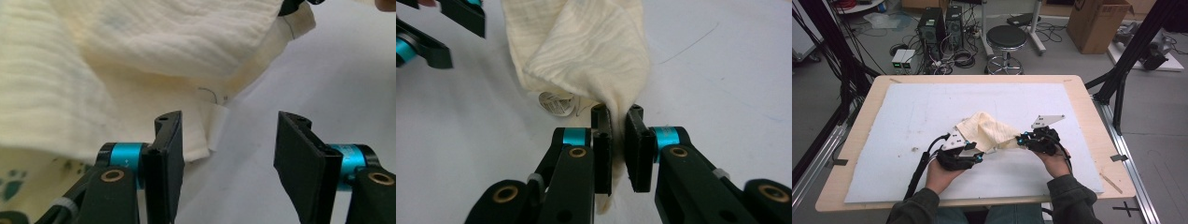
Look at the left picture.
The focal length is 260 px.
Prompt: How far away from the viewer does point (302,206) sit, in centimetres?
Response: 8.0 cm

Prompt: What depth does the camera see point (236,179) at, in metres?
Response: 0.169 m

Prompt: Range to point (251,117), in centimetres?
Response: 20.8 cm

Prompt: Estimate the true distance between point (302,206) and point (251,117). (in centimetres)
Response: 13.0 cm

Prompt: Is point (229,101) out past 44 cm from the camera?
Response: nope

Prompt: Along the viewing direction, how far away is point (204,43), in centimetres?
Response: 15.7 cm

